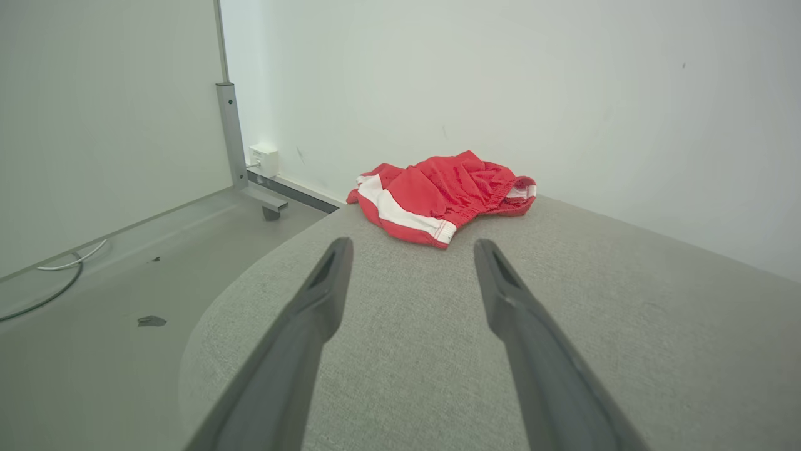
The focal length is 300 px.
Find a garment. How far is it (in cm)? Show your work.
Location: (441, 194)
Endpoints: (364, 213), (536, 187)
Size in pixels = √((536 − 364)² + (213 − 187)²) = 174 px
Actual size ≈ 24.2 cm
Depth = focal length × actual size / size in pixels = 300 × 24.2 / 174 = 41.7 cm
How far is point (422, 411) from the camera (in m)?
0.210
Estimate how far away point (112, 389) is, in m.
0.465
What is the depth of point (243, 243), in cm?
83.9
